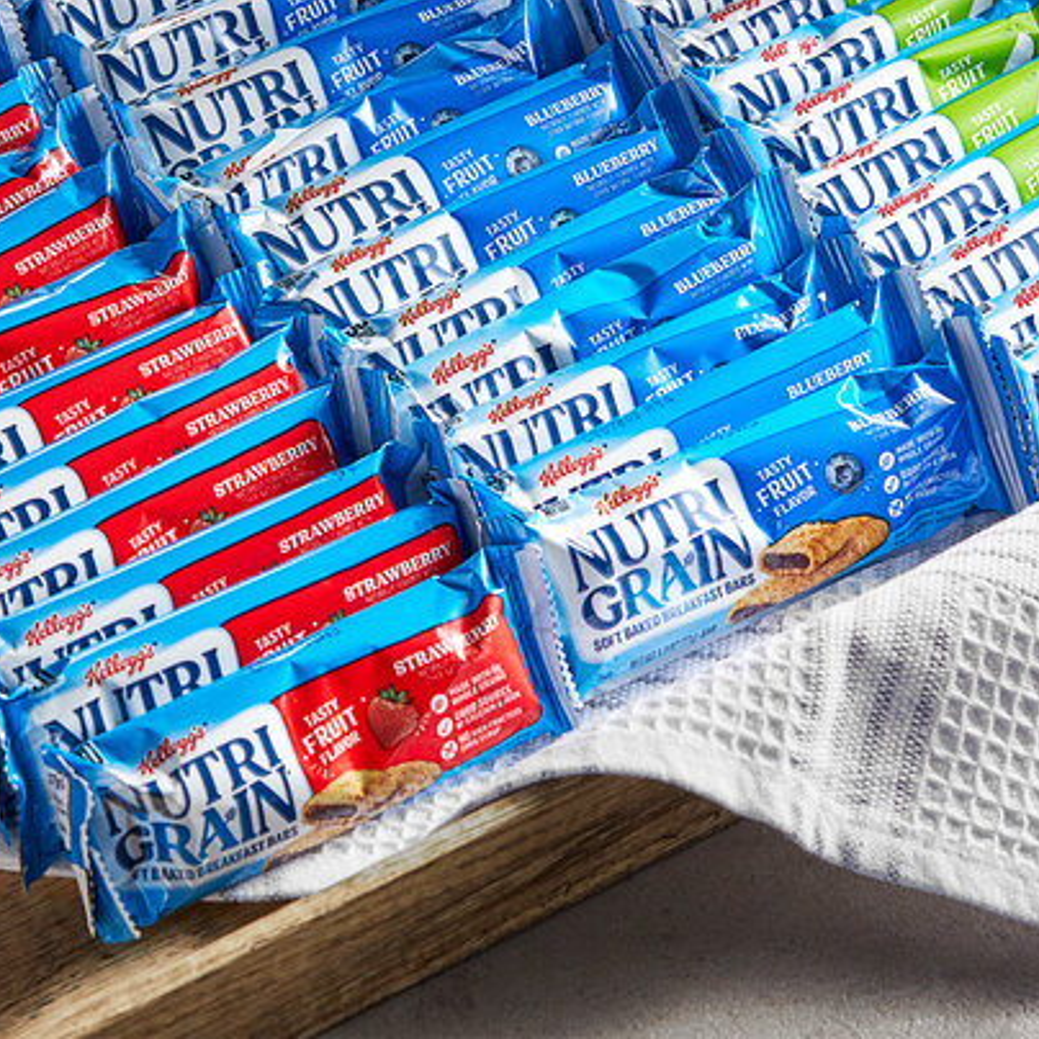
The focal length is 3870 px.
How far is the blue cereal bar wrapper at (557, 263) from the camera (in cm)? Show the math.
Opposite edges: (370, 357), (752, 149)
True size ~ 14.0 cm
Size in pixels = sqrt((752 - 370)**2 + (357 - 149)**2) = 435 px
Depth = focal length * true size / size in pixels = 3870 * 14.0 / 435 = 124.6 cm
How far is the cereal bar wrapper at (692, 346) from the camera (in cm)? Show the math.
Opposite edges: (448, 460), (884, 278)
True size ~ 14.8 cm
Size in pixels = sqrt((884 - 448)**2 + (460 - 278)**2) = 472 px
Depth = focal length * true size / size in pixels = 3870 * 14.8 / 472 = 121.3 cm
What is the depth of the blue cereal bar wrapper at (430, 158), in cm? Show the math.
Opposite edges: (237, 257), (648, 73)
True size ~ 14.8 cm
Size in pixels = sqrt((648 - 237)**2 + (257 - 73)**2) = 450 px
Depth = focal length * true size / size in pixels = 3870 * 14.8 / 450 = 127.3 cm
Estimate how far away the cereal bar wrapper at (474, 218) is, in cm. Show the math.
Opposite edges: (310, 311), (697, 113)
True size ~ 14.2 cm
Size in pixels = sqrt((697 - 310)**2 + (311 - 113)**2) = 435 px
Depth = focal length * true size / size in pixels = 3870 * 14.2 / 435 = 126.3 cm
